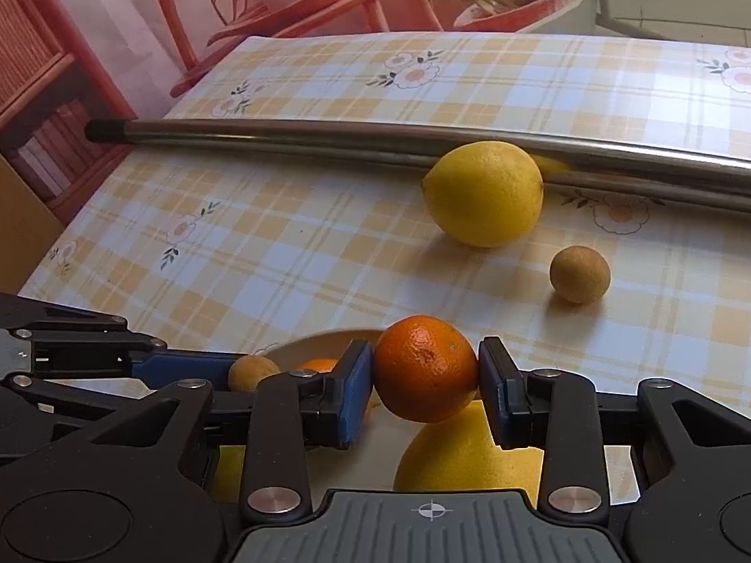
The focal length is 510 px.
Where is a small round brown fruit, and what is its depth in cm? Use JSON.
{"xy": [579, 273], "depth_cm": 22.6}
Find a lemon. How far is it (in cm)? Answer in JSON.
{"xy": [484, 193], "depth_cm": 24.6}
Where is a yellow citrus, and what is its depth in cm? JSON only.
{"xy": [463, 460], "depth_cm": 15.6}
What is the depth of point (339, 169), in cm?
36.4
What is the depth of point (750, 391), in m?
0.183
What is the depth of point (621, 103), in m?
0.329
